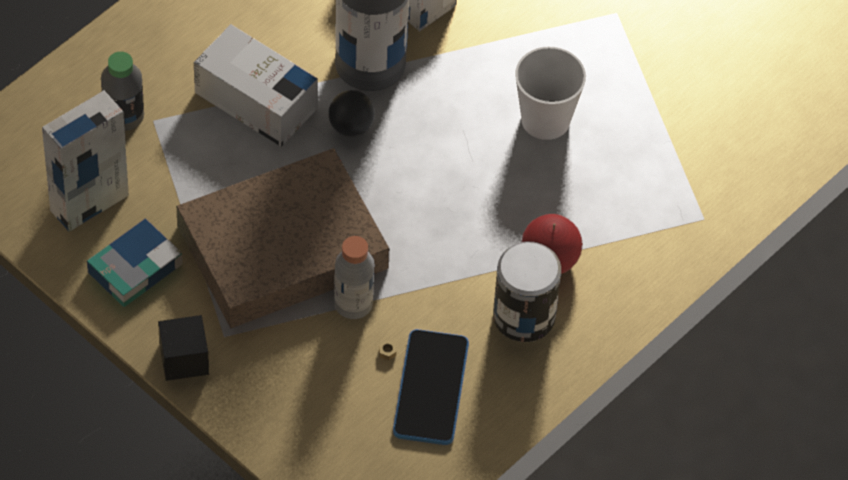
How far back from the lens is the cup at (x=549, y=90)? Report lengths in feet. Reply in plain English. The depth is 13.9 feet.
From the camera's point of view, is the surface at (x=138, y=229) more than 18 feet away? Write 1 for yes and 0 for no. 0
For the log: distance between the cup at (x=549, y=90) and the box at (x=86, y=160)? Report lengths in feet. Reply in plain English. It comes to 1.9 feet.
